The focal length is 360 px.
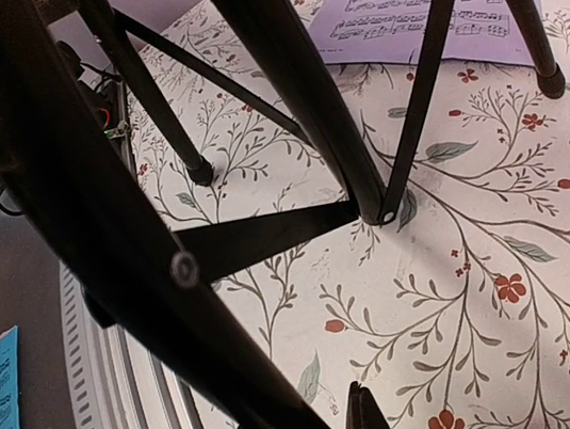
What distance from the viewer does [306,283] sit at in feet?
0.664

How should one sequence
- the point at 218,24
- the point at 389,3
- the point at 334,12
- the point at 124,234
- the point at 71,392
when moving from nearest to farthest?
the point at 124,234, the point at 71,392, the point at 389,3, the point at 334,12, the point at 218,24

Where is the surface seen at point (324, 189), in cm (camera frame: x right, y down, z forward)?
(2.5, -1.6, 22.6)

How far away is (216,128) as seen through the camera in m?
0.312

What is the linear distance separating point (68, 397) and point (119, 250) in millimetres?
311

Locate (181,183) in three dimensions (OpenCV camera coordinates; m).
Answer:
(-0.088, -0.027, 0.299)

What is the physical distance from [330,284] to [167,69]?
373 mm

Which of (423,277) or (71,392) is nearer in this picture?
(423,277)

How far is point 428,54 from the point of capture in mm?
117

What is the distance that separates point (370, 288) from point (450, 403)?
0.072 m

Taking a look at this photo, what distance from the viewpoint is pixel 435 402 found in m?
0.141

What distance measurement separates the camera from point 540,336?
13.1cm

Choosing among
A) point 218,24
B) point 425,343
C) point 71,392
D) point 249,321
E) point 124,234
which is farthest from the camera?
point 218,24

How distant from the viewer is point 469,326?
0.150 metres

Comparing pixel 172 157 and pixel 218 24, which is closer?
pixel 172 157

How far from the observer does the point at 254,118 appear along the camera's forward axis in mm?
294

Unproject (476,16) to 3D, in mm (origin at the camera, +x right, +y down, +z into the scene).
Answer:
(151, -160, 233)

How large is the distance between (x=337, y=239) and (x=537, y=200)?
4.52 inches

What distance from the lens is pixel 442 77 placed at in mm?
224

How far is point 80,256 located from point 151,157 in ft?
1.081

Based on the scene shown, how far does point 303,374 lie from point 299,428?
124 mm

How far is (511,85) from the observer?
195 mm

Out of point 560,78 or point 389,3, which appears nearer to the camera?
point 560,78
